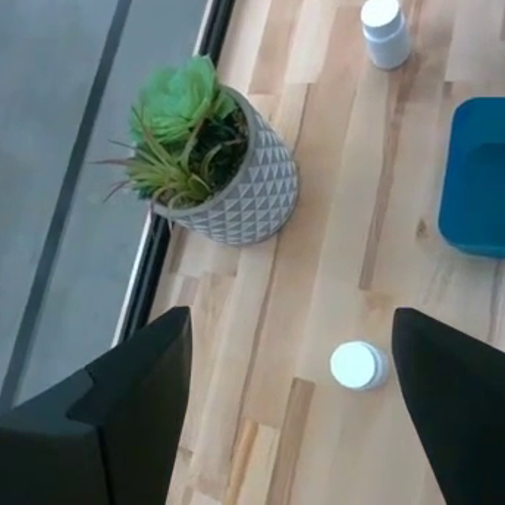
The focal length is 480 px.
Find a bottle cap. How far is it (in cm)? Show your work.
Pixel: (382, 13)
Edge pixels: (361, 16), (401, 16)
Apparent span = 401 - 361 = 40 px
Physical span ~ 3.7 cm
Depth = focal length * physical span / apparent span = 480 * 3.7 / 40 = 44.4 cm
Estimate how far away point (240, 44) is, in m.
0.595
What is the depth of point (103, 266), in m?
1.699
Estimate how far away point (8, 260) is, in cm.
191.1
